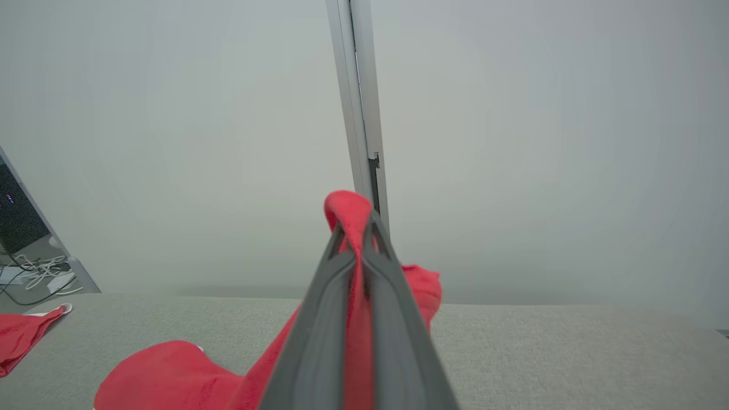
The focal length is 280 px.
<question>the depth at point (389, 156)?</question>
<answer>Maybe 565 millimetres.</answer>
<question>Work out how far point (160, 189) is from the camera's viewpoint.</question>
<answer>Approximately 690 millimetres.</answer>
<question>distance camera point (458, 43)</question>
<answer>Looks like 459 millimetres.</answer>
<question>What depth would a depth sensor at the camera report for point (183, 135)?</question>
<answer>619 millimetres or so.</answer>
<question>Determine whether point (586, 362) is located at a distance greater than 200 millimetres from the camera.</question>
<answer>Yes.</answer>
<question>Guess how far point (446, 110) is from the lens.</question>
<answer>It's about 509 millimetres away.</answer>
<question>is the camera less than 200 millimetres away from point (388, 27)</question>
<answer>No.</answer>
